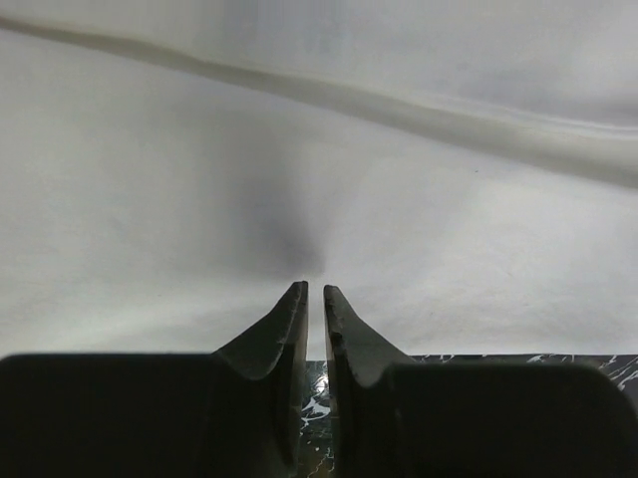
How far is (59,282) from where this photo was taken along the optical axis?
0.13 metres

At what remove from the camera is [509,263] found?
7.74 inches

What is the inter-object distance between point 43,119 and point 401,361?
0.11 m

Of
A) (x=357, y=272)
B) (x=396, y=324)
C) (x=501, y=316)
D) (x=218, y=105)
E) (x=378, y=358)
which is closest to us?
(x=378, y=358)

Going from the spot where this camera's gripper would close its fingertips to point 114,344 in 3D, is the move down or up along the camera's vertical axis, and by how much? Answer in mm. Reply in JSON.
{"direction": "down", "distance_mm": 23}

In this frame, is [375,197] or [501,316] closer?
[375,197]

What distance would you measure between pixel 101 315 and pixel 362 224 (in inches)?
4.19

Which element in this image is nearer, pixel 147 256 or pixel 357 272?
pixel 147 256

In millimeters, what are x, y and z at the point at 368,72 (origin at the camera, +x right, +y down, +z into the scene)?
(15, -52, 118)

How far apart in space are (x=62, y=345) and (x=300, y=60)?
0.453 ft

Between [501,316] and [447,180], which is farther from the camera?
[501,316]

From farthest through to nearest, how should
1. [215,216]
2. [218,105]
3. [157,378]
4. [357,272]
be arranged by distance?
[357,272] > [215,216] > [218,105] > [157,378]

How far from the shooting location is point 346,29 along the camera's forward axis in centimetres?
10.8

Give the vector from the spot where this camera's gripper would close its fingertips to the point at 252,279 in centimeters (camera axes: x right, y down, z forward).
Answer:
(-2.6, -0.4, 1.1)

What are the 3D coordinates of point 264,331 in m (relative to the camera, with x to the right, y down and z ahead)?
(-0.014, 0.022, 0.096)

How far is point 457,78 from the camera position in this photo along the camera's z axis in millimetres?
127

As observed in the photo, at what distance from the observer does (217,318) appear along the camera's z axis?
0.555ft

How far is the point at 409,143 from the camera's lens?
0.451ft

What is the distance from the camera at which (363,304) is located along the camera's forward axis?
0.18 metres

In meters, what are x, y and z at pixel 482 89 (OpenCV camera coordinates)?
(0.056, -0.053, 0.132)

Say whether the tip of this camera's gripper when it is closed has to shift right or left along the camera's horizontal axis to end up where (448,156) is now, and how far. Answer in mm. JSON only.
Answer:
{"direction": "right", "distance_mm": 50}

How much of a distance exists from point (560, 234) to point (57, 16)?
8.49 inches

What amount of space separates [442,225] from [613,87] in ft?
0.27

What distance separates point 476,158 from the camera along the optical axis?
15.0cm

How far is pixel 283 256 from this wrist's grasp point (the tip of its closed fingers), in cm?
2.0

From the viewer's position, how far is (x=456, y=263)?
0.18 meters

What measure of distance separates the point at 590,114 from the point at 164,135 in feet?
0.52
